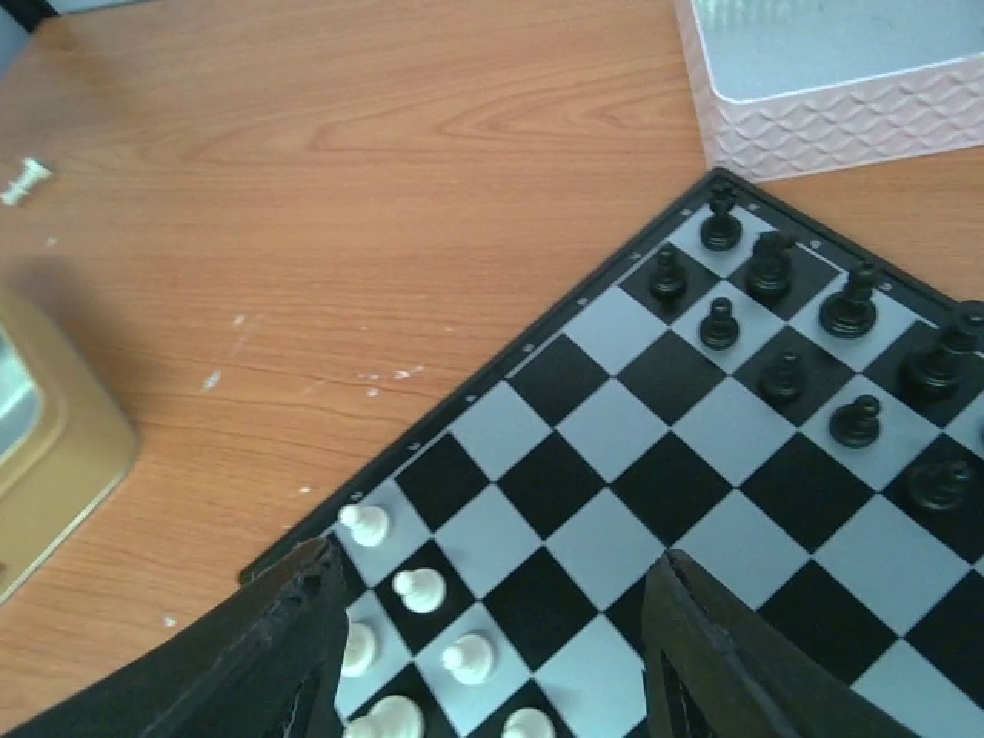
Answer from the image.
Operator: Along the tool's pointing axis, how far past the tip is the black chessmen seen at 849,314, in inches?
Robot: approximately 5.3 in
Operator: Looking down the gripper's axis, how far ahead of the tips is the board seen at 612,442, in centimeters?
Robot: approximately 12.4 cm
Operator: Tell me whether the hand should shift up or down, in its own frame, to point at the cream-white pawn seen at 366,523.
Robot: down
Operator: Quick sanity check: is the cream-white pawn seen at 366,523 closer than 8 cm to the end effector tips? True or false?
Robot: false
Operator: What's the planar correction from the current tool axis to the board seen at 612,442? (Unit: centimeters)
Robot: right 4.4 cm, then down 6.1 cm
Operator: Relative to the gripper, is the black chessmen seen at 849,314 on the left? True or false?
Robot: false
